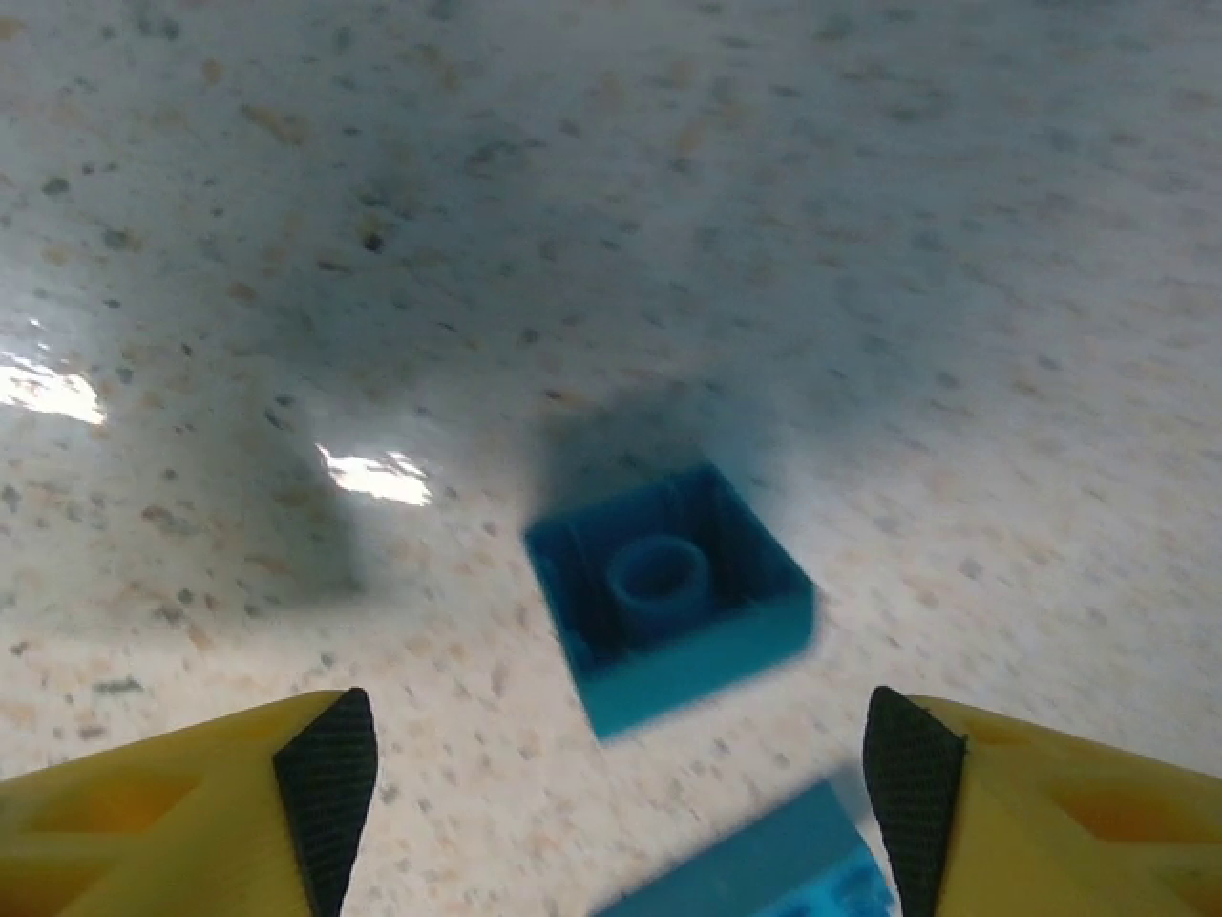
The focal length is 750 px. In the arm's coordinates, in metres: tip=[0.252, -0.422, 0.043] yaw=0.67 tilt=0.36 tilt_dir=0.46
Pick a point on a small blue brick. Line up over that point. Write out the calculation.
Small blue brick: pixel (669, 595)
Where the gripper would land: (619, 728)
Error right in the image: about 0.012 m
Error up in the image: about 0.010 m
Image right, in the arm's axes = (cos(yaw), sin(yaw)) = (cos(0.67), sin(0.67)) = (0.784, 0.621)
Image up, in the arm's axes = (-sin(yaw), cos(yaw)) = (-0.621, 0.784)
Move = error right * image right + error up * image up = 0.012 * (0.784, 0.621) + 0.010 * (-0.621, 0.784) = (0.003, 0.015) m
Target = tip + move = (0.252, -0.422) + (0.003, 0.015) = (0.255, -0.407) m
Distance to move = sqrt(0.003^2 + 0.015^2) = 0.015 m
Lined up already (within 0.02 m)? 0.015 < 0.02, so yes
